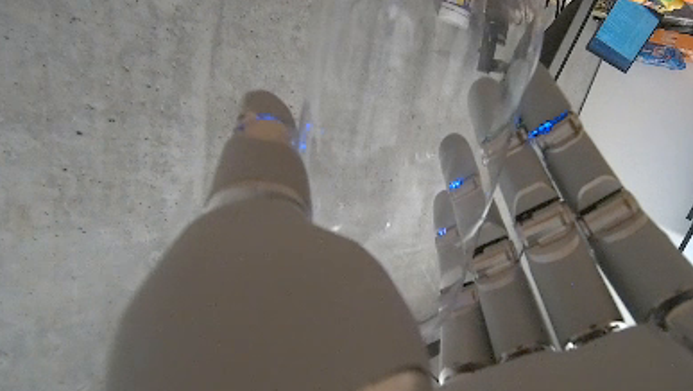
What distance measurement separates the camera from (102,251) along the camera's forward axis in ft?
3.14

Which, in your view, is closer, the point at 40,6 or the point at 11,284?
the point at 40,6

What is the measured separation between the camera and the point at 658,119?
69.40 inches

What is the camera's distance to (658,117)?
69.42 inches

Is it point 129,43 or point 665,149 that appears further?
point 665,149

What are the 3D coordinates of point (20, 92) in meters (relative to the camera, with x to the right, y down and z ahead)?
(-0.519, -0.146, 0.798)

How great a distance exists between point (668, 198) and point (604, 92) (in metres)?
0.61

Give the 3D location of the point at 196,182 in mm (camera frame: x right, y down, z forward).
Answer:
(-333, -21, 1015)

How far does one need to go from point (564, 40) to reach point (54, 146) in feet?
3.19

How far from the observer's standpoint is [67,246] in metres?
0.92

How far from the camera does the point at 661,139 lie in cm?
174.4

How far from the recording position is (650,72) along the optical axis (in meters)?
1.80

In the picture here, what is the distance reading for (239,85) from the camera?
0.99 meters

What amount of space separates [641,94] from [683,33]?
1.217 feet

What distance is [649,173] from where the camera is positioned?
177.7 cm

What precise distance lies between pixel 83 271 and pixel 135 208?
159 mm

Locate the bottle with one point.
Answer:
[421,52]

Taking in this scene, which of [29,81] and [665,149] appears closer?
[29,81]
